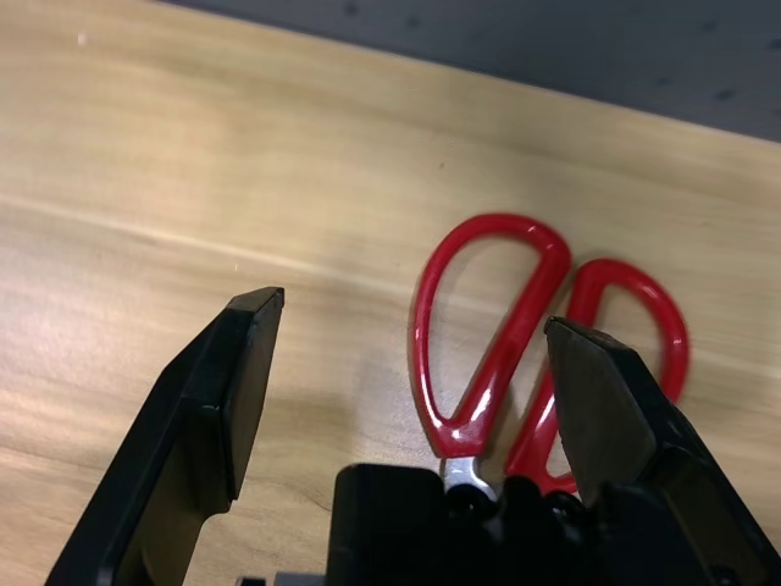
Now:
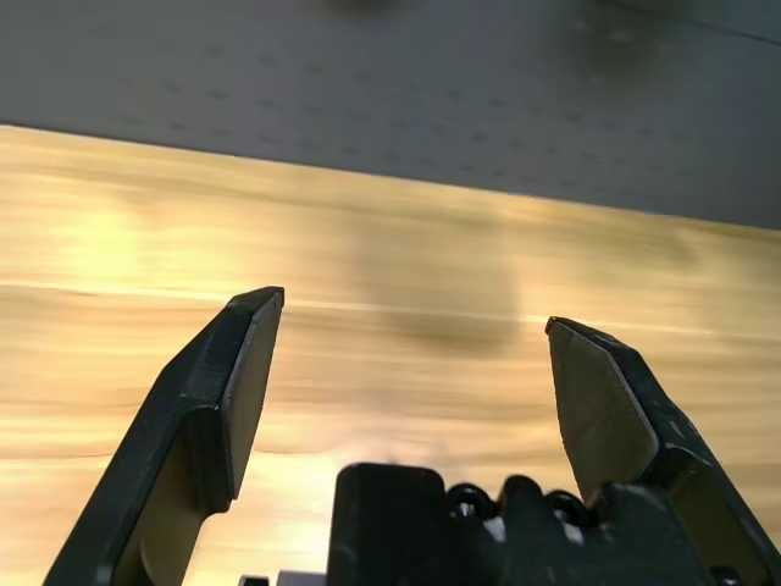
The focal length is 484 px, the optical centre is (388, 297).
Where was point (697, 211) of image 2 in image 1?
out of view
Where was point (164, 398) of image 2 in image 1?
on the gripper
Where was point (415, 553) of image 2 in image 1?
on the gripper
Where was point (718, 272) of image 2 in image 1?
out of view
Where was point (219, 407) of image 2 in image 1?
on the gripper
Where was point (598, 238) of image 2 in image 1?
out of view
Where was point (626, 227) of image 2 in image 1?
out of view
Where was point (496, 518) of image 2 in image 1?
on the gripper
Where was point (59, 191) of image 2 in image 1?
[139, 89]
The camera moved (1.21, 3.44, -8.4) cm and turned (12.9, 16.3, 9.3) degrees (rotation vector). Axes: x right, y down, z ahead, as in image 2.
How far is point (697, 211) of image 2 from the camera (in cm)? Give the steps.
Same point in image 1: out of view, so can't triangulate
Estimated depth ≈ 36.6 cm
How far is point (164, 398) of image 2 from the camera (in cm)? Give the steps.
Same point in image 1: it moves with the camera, so can't triangulate
Estimated depth ≈ 8.0 cm
